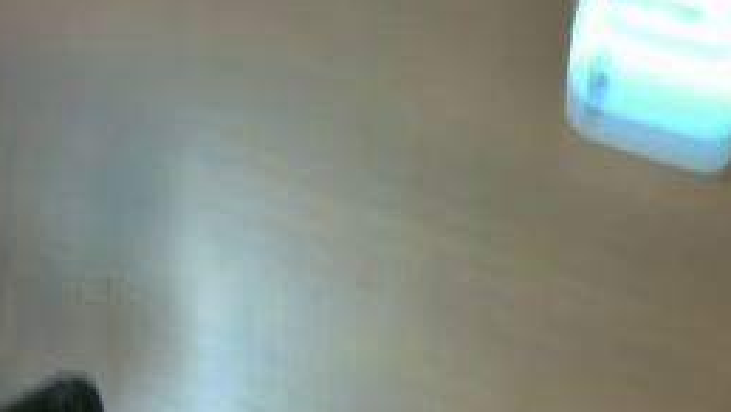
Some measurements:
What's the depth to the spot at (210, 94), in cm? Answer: roughly 52.8cm
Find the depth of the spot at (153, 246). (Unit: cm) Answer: roughly 47.6cm
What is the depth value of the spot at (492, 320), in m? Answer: roughly 0.416m
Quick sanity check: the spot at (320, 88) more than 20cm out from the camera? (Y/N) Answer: Y
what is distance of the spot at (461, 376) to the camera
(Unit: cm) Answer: roughly 40.4cm
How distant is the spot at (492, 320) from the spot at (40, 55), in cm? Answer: roughly 32.1cm
